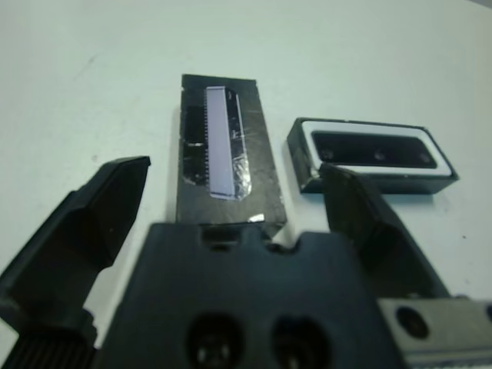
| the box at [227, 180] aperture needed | 5.4 centimeters |
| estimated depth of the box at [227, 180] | 12.1 centimeters |
